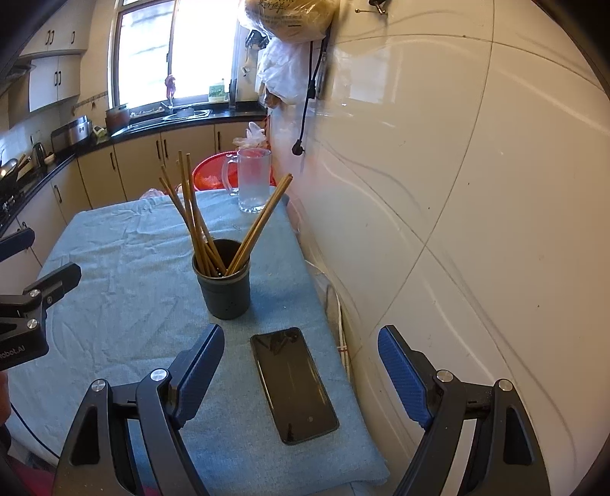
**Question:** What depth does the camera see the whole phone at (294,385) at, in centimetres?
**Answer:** ~28.3 centimetres

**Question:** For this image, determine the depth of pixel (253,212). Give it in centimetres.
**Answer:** ~57.2 centimetres

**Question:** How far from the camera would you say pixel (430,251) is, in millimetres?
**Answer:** ~289 millimetres

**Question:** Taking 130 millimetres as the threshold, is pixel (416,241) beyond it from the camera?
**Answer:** yes

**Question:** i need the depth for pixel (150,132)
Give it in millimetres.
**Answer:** ~1110 millimetres

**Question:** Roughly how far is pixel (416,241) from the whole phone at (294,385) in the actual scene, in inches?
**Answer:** ~10.5 inches

